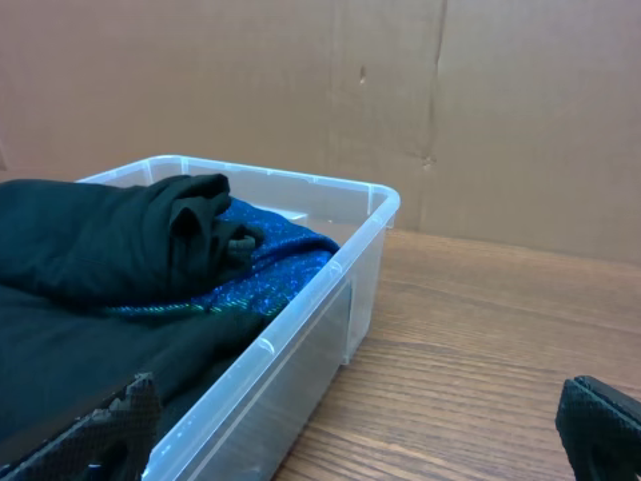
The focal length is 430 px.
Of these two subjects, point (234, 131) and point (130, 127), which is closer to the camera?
point (234, 131)

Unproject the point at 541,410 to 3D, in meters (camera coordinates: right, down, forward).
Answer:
(0.174, 0.134, 0.325)

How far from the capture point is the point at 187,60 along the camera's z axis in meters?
0.675

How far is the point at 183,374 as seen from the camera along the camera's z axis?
0.199 metres

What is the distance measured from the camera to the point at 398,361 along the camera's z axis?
381 mm

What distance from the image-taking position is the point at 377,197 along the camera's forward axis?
15.36 inches

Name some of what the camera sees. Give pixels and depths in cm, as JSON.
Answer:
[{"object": "brown cardboard wall", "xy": [537, 108], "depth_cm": 52.1}]

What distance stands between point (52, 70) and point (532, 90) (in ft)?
2.533

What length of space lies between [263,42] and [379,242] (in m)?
0.408

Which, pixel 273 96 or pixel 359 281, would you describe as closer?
pixel 359 281

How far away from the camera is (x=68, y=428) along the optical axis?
71 millimetres

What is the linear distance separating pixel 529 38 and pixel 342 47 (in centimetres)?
23.8

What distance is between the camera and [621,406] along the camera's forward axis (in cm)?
7.1

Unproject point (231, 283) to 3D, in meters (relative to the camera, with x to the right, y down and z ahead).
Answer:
(-0.054, 0.027, 0.273)

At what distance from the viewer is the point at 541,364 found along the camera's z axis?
372 millimetres

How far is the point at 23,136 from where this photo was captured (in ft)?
2.834

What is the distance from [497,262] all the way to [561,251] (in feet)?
0.361

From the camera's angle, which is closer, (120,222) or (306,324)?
(306,324)
